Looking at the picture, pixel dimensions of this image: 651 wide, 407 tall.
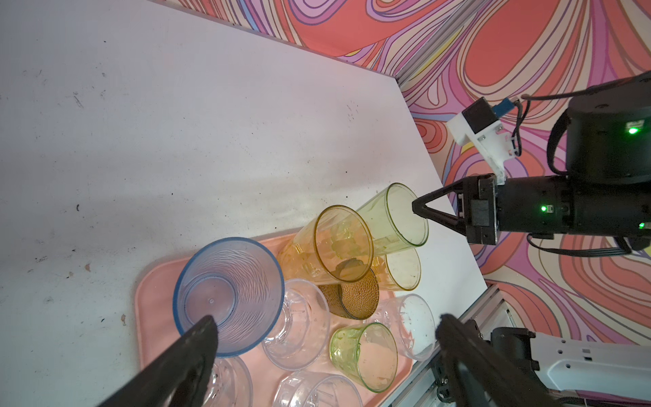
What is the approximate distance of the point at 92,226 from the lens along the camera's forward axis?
255 mm

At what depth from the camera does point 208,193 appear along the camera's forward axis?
0.335m

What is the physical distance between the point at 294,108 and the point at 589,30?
67.0 centimetres

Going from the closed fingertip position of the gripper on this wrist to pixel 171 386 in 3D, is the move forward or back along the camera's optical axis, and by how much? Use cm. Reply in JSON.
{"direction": "back", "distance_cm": 2.2}

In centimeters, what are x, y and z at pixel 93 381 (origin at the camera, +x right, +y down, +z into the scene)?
(-22.4, 16.2, 21.8)

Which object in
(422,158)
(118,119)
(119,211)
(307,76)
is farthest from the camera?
(422,158)

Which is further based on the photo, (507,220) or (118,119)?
(118,119)

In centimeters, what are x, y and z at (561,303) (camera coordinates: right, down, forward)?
(60.1, 24.8, 58.6)

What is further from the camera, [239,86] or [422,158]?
[422,158]

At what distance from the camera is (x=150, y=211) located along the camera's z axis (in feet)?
0.947

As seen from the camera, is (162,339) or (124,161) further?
(124,161)

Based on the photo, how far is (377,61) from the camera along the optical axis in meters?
0.768

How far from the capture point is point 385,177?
1.906ft

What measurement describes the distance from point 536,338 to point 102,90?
2.441 feet

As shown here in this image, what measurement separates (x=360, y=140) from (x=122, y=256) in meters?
0.493

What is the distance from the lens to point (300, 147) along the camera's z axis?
463 mm

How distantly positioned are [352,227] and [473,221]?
5.36 inches

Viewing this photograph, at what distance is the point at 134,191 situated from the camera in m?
0.287

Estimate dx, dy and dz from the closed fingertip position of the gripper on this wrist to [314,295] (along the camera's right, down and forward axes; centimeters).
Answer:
(-1.5, 5.8, 18.5)

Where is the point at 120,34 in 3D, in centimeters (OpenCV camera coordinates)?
(-31.6, -23.6, 34.7)

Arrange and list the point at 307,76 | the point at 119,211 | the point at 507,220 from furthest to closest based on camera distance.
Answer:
the point at 307,76 → the point at 119,211 → the point at 507,220

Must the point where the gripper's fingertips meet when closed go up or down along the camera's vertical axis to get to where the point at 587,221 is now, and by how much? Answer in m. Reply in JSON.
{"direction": "up", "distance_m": 0.032}

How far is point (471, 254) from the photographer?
674mm

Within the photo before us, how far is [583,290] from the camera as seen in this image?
551mm

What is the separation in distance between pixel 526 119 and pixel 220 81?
0.742 meters

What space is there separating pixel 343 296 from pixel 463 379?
243 millimetres

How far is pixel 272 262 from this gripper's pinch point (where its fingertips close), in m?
0.124
